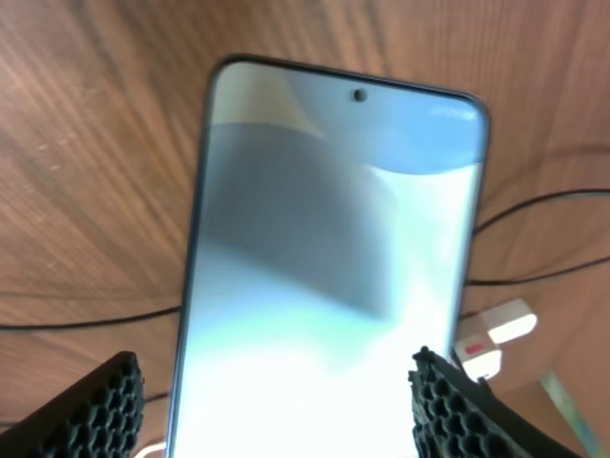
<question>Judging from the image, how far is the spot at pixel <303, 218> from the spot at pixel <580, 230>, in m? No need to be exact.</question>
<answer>0.40m</answer>
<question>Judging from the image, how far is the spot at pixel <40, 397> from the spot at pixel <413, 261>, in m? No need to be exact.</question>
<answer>0.40m</answer>
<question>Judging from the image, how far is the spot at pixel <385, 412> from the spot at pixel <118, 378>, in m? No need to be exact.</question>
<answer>0.07m</answer>
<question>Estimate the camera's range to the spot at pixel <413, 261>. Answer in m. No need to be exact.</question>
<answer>0.11m</answer>
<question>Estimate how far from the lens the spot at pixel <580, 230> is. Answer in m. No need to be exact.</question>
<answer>0.41m</answer>
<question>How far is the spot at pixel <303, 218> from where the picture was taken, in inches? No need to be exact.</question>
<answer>4in</answer>
